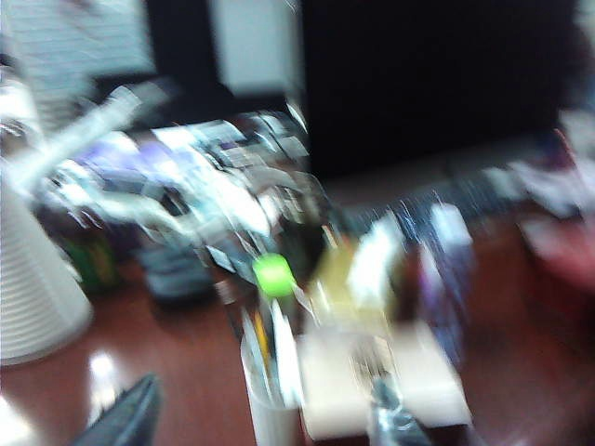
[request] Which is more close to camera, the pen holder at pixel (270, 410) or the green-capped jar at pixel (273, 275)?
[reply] pen holder
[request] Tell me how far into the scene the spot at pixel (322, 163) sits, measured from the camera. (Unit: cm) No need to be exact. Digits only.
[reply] 72
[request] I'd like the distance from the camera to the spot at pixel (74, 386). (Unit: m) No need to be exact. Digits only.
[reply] 0.53
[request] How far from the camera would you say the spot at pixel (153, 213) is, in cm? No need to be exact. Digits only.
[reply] 82
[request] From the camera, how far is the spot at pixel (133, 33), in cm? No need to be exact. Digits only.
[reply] 119
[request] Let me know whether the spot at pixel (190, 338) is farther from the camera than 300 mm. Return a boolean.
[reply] True
